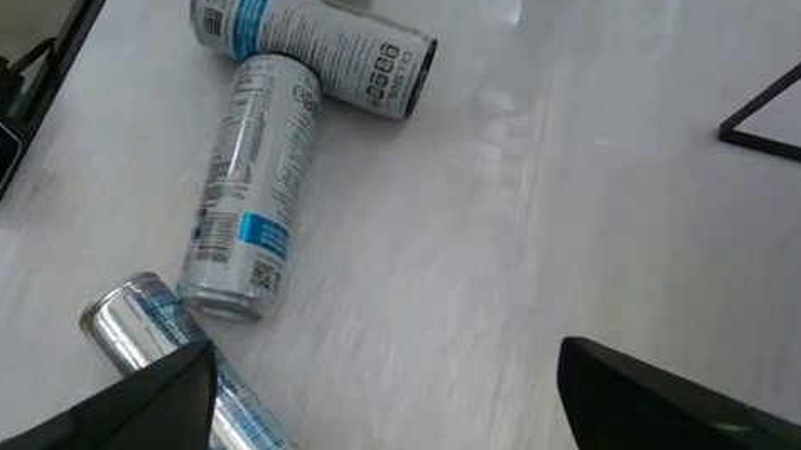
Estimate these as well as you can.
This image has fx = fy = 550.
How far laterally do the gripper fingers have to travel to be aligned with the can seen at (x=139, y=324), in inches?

Left by 4.6 in

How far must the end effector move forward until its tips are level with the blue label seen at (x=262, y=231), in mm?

199 mm

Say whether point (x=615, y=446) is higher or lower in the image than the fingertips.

Lower

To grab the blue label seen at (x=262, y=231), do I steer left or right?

Left

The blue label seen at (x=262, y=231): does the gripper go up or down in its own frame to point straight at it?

Down

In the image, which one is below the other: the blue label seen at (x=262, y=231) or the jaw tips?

The jaw tips

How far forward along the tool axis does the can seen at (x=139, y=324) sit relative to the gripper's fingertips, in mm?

175 mm

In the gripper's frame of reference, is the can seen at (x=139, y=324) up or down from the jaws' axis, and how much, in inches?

Down by 2.8 in

